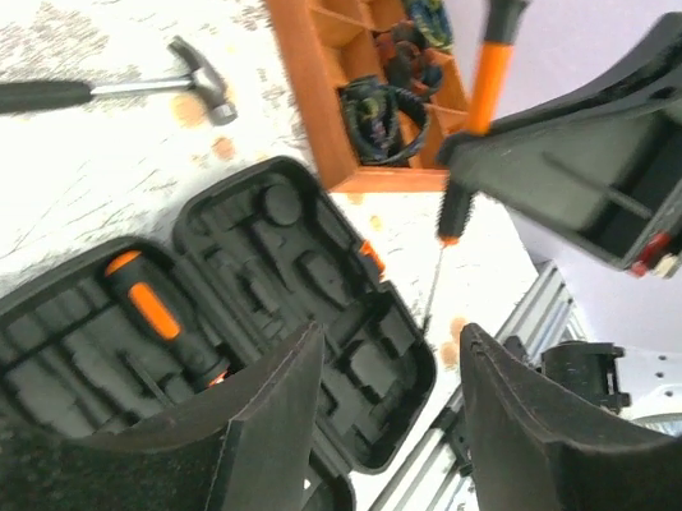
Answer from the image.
Question: I need to center on the hammer. Shift left or right?
Answer: left

Question: Moving forward 50 centimetres along where it's aimed, does the hand stay short of the hammer?
Answer: no

Question: In which lateral direction, left or right, does the screwdriver seen at (152,299) sit relative to the gripper?
Answer: left

Question: Fingertips: closer than 40 centimetres to the black tool case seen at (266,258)?
Answer: yes

Question: How much more must the gripper move forward for its fingers to be level with the screwdriver seen at (152,299)? No need to be exact. Spell it out.
Answer: nine centimetres

